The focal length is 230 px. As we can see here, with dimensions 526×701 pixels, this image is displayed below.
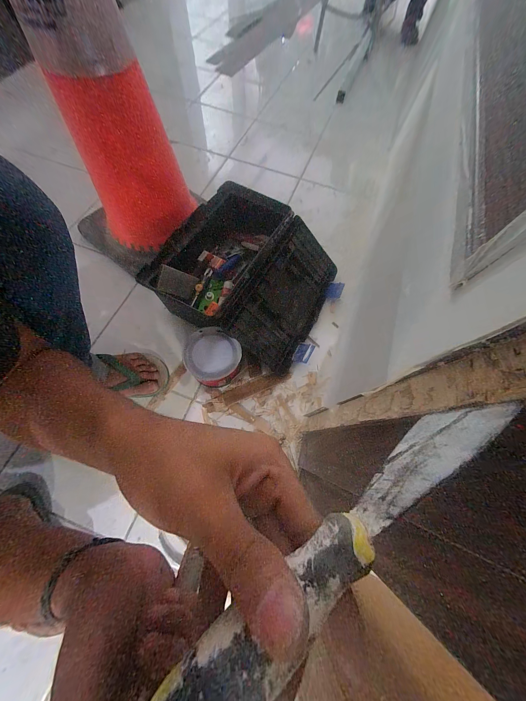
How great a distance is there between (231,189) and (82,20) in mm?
329

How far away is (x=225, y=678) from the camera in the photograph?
75mm

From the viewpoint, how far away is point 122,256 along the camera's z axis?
67.5 centimetres

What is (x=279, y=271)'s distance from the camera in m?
0.58

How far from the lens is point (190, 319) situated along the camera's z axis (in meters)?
0.63

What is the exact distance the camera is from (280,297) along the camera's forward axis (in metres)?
0.58

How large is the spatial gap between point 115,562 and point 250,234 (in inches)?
28.22

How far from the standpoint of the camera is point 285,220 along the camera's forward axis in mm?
593

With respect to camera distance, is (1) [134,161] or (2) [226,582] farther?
(1) [134,161]

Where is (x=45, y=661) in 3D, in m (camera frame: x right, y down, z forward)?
(-0.358, 0.511, 0.376)

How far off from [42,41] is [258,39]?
1.39 meters

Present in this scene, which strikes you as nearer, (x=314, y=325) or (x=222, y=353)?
(x=222, y=353)

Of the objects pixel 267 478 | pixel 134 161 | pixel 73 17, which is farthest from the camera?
pixel 134 161

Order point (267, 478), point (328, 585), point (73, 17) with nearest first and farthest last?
1. point (328, 585)
2. point (267, 478)
3. point (73, 17)

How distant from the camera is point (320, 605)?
84mm

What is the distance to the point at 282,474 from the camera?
124 millimetres

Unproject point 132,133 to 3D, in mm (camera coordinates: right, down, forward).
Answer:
(-295, -492, 519)

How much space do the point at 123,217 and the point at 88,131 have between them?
25.4cm

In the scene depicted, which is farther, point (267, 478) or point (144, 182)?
point (144, 182)

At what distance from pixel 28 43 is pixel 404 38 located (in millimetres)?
1922

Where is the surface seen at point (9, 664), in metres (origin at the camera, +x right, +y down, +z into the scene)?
(-0.408, 0.507, 0.369)

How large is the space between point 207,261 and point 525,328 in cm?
65.6

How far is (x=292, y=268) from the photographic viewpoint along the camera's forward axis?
0.62 metres
